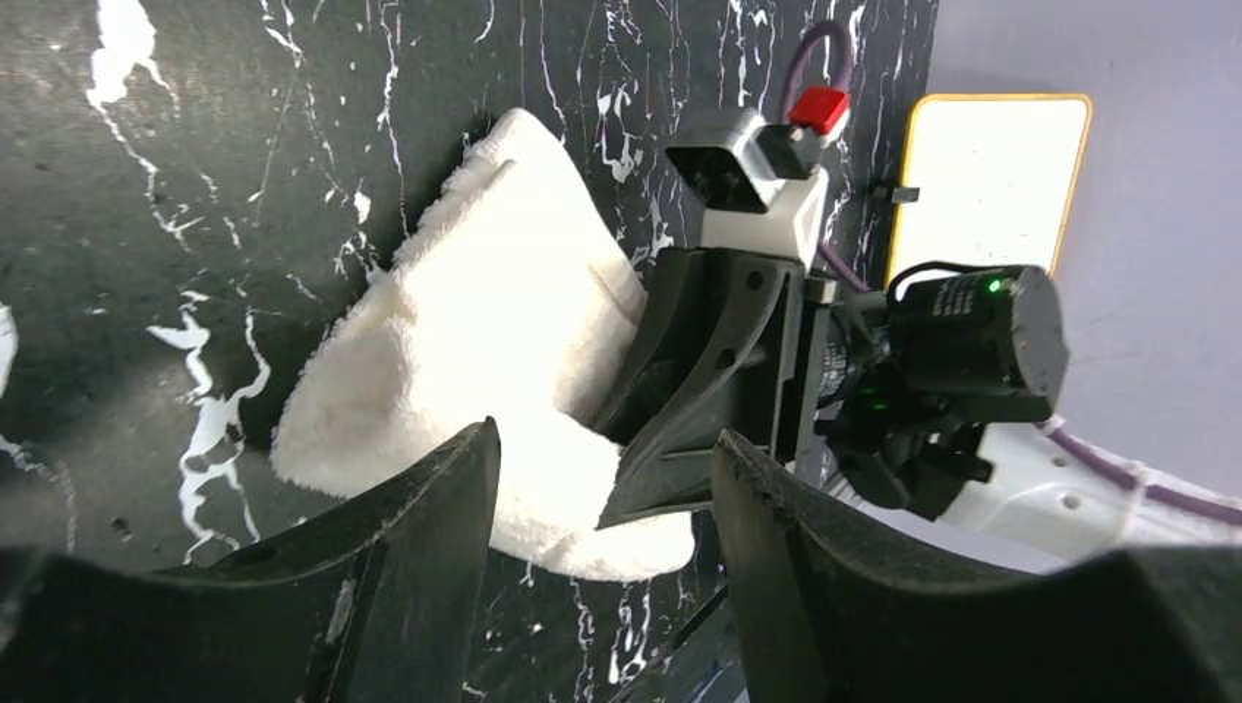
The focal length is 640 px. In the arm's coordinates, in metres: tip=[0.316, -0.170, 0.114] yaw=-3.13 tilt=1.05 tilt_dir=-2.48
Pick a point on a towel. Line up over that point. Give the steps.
Towel: at (485, 333)
Spot straight below the gripper: (435, 383)
Offset right in the image ≈ 0.038 m
Offset up in the image ≈ 0.004 m
Image right, in the arm's axes = (cos(yaw), sin(yaw)) = (cos(-3.13), sin(-3.13)) = (-1.000, -0.012)
Image up, in the arm's axes = (-sin(yaw), cos(yaw)) = (0.012, -1.000)
Move = offset right × image right + offset up × image up = 0.038 × (-1.000, -0.012) + 0.004 × (0.012, -1.000) = (-0.038, -0.004) m
Target = tip + move = (0.316, -0.170) + (-0.038, -0.004) = (0.278, -0.174) m
Length of the move = √((-0.038)² + (-0.004)²) = 0.038 m
Lined up before moving (within 0.02 m)? 0.038 ≥ 0.02, so no
